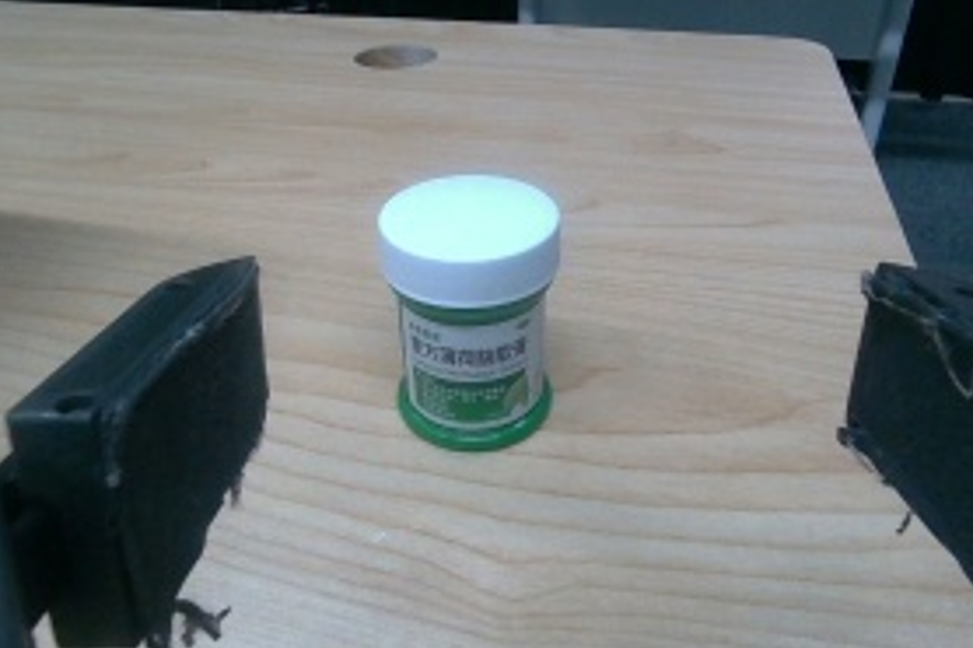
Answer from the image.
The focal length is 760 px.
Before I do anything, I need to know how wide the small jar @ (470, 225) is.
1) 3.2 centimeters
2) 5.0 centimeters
1) 3.2 centimeters
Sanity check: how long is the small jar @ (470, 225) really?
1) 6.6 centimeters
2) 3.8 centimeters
1) 6.6 centimeters
